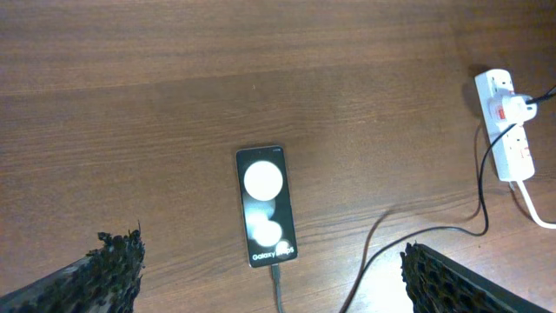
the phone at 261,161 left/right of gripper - Left
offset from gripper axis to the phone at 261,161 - Left 1.0 inches, down 4.4 inches
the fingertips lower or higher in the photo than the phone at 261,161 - Lower
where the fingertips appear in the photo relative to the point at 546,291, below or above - Above
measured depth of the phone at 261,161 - 16.0 inches
